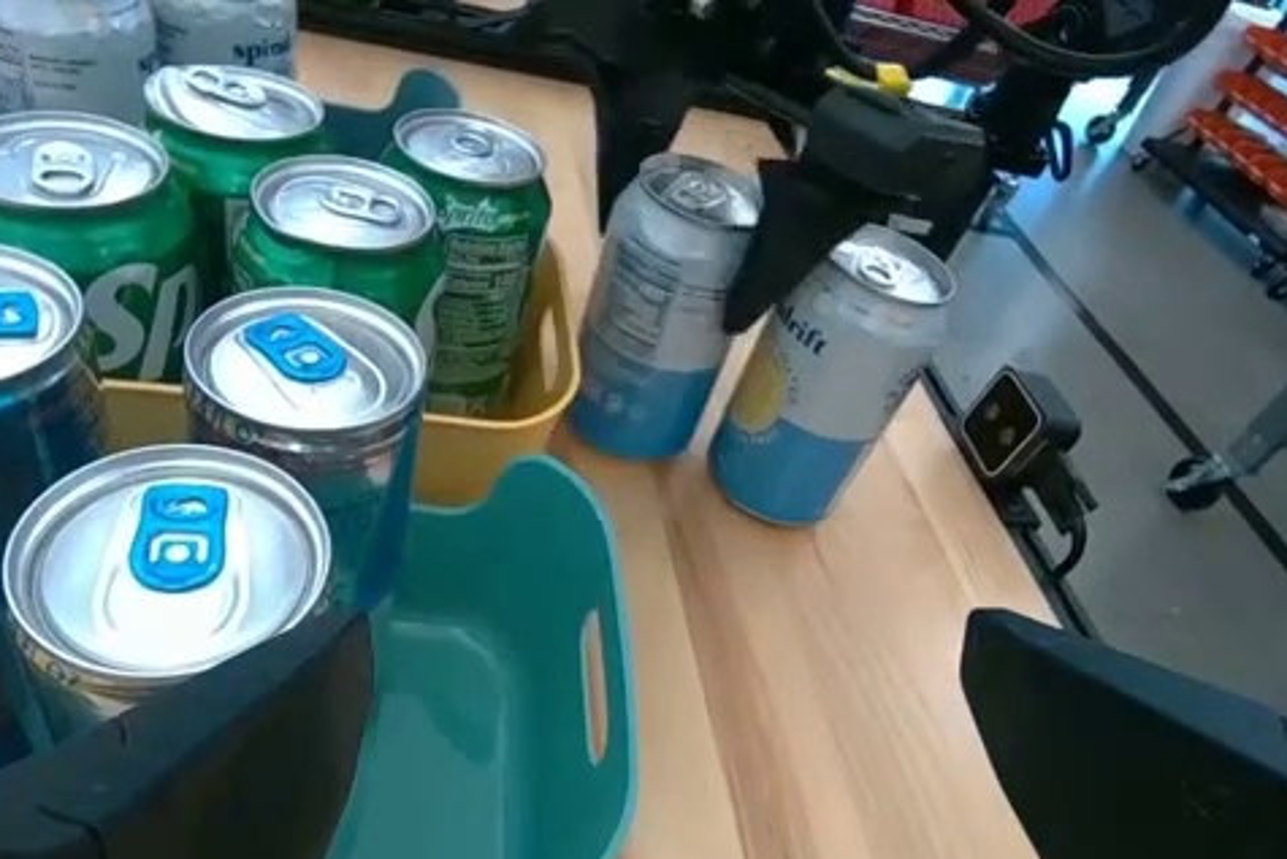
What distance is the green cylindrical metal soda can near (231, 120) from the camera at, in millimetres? 291 mm
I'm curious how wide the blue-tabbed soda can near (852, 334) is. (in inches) 2.5 in
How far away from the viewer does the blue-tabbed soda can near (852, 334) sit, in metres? 0.328 m
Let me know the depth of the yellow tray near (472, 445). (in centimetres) 29.1 cm
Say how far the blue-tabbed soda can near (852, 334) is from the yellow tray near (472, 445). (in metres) 0.148 m
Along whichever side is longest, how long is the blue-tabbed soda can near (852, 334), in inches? 5.1 in
